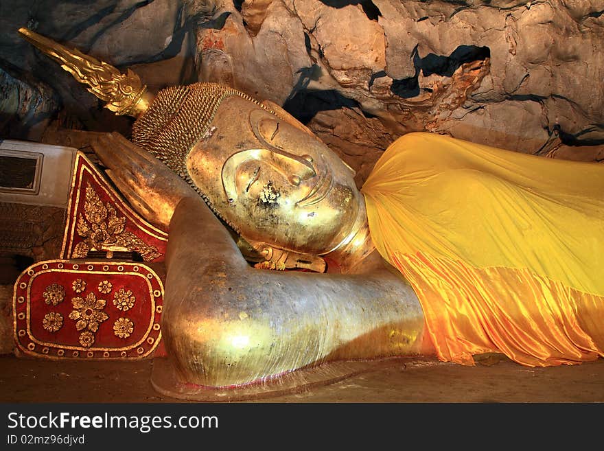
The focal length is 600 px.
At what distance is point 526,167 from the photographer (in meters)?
3.04

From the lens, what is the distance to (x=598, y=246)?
2551 mm

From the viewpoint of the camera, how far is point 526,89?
347cm

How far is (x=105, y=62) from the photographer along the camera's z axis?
297 centimetres

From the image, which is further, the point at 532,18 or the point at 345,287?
the point at 532,18

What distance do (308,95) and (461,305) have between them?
1.94 m

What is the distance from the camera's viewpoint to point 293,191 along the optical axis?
2590 millimetres

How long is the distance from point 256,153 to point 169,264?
696 mm

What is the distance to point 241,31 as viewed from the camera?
10.9 ft

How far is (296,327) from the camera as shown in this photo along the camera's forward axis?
192cm

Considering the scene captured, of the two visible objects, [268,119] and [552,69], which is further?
[552,69]

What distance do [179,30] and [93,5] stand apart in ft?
1.77

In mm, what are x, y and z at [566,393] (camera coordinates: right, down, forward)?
(813, 516, 1850)

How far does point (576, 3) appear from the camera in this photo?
303 cm

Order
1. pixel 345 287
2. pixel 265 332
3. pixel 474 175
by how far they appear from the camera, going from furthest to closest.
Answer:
pixel 474 175 > pixel 345 287 > pixel 265 332

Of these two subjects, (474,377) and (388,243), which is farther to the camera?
(388,243)

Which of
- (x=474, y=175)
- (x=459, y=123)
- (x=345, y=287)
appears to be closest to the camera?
(x=345, y=287)

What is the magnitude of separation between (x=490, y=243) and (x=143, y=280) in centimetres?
142

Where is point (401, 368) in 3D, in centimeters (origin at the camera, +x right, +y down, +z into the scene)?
(37, 53, 222)

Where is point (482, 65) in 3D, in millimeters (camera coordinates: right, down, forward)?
(1033, -913, 3439)

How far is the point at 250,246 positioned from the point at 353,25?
138 centimetres

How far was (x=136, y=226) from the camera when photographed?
98.7 inches

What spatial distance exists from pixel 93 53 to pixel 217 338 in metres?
1.88
